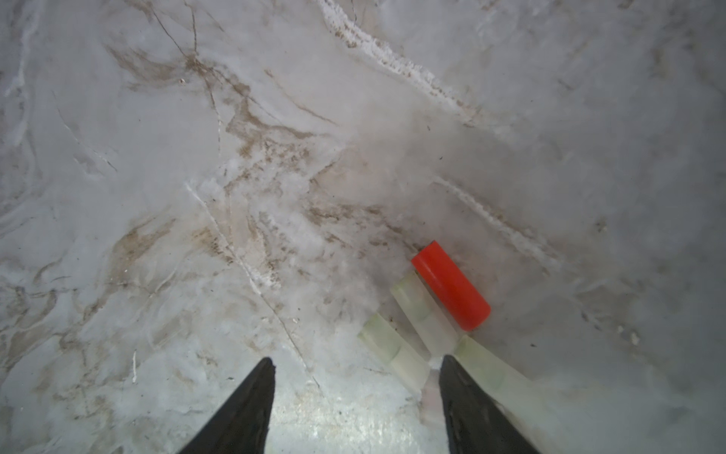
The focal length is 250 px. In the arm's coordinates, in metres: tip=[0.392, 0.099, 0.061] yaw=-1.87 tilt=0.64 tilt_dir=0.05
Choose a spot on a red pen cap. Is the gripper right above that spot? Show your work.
Red pen cap: at (470, 309)
Going straight down, the gripper lands at: (374, 337)
Gap right in the image: about 0.045 m
Gap up in the image: about 0.017 m
Image right, in the arm's axes = (cos(yaw), sin(yaw)) = (cos(-1.87), sin(-1.87)) = (-0.295, -0.956)
Image up, in the arm's axes = (-sin(yaw), cos(yaw)) = (0.956, -0.295)
Move = gap right * image right + gap up * image up = 0.045 * (-0.295, -0.956) + 0.017 * (0.956, -0.295) = (0.003, -0.048) m
New position = tip + move = (0.392, 0.099) + (0.003, -0.048) = (0.395, 0.051) m
Length of the move = sqrt(0.003^2 + (-0.048)^2) = 0.048 m
Lined up (within 0.02 m)? 0.048 >= 0.02, so no
